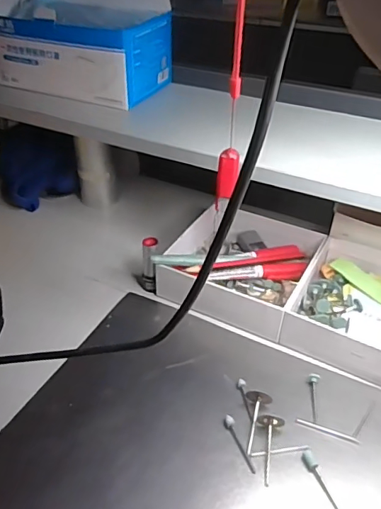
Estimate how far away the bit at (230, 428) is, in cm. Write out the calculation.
Opposite edges: (226, 414), (251, 472)
Actual size ~ 4.7 cm
Apparent size = sqrt((251 - 226)**2 + (472 - 414)**2) = 63 px
Focal length ~ 480 px
Depth = focal length * actual size / apparent size = 480 * 4.7 / 63 = 35.8 cm
